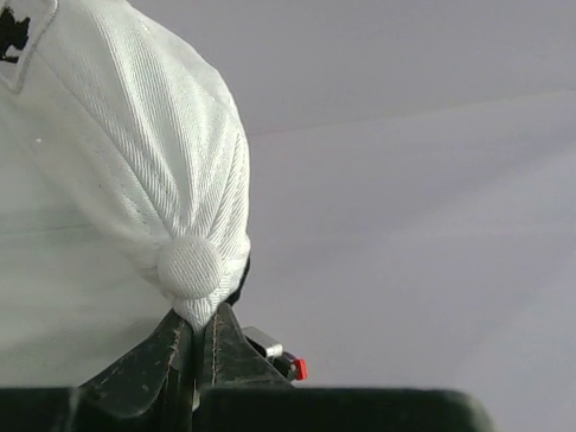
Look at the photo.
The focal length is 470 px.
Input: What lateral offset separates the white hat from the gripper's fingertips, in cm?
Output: 4.9 to the left
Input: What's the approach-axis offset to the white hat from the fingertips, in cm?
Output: 4.7
